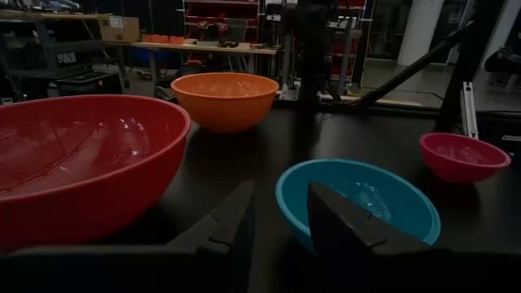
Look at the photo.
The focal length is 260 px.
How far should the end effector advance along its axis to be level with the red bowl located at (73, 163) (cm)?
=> 22.5
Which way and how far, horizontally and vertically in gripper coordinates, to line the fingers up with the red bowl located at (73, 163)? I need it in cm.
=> 26.4 left, 8.1 down
